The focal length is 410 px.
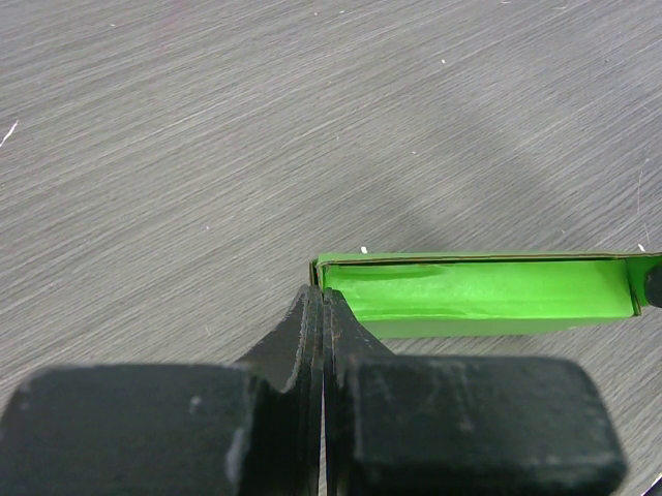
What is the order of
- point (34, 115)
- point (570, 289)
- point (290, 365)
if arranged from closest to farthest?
point (290, 365), point (570, 289), point (34, 115)

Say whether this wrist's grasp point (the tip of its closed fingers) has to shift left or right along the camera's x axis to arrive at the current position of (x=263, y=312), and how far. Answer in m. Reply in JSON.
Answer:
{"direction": "left", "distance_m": 0.035}

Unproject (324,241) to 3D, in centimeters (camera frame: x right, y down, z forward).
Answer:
(-0.5, -0.5, 24.9)

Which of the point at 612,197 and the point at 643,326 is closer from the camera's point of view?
the point at 643,326

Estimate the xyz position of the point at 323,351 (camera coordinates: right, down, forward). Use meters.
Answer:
(-0.002, 0.022, 0.089)

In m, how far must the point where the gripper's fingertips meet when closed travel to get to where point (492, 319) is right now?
0.067

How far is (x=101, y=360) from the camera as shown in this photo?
0.699ft

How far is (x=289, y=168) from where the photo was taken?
265 millimetres

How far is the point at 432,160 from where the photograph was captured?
27.7 centimetres

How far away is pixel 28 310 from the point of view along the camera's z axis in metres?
0.219

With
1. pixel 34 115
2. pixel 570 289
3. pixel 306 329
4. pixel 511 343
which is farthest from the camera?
pixel 34 115

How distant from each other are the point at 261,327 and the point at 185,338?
0.041 meters

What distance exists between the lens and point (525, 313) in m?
0.157

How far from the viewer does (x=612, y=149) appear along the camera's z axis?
0.964 feet

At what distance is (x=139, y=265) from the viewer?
23.4 centimetres

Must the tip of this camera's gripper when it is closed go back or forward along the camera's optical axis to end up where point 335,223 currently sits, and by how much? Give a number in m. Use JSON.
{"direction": "forward", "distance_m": 0.104}

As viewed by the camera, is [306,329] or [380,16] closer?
[306,329]

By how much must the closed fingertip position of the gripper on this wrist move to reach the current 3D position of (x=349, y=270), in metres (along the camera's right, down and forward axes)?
(0.010, -0.011, 0.004)

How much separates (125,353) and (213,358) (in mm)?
47

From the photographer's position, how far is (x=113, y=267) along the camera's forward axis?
0.761 feet

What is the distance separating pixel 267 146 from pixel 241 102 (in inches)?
1.60

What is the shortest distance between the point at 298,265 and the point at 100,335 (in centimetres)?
11.4

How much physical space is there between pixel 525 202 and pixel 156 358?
247mm

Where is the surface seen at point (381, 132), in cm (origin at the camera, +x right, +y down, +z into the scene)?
(3.4, -8.2, 28.2)

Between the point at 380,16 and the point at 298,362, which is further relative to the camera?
the point at 380,16

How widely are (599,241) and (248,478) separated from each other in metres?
0.296

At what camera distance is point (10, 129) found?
0.850 ft
